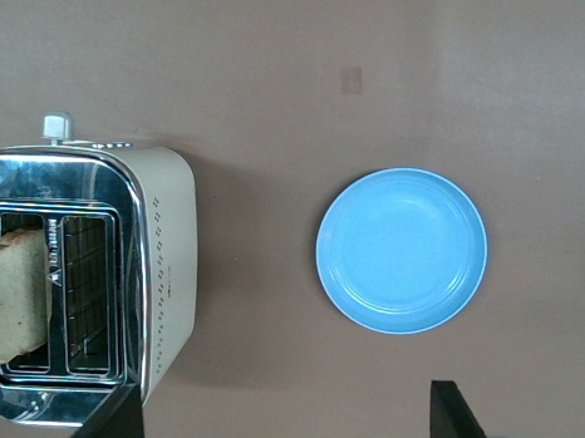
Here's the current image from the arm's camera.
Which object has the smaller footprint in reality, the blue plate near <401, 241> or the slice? The slice.
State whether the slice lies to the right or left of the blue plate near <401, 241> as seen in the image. Left.
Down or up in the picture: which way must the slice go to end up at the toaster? Up.
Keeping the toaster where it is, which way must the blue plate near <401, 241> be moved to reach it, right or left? Left.
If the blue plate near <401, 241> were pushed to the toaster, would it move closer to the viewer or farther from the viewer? Closer.
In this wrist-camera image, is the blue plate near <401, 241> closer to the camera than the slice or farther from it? Farther.
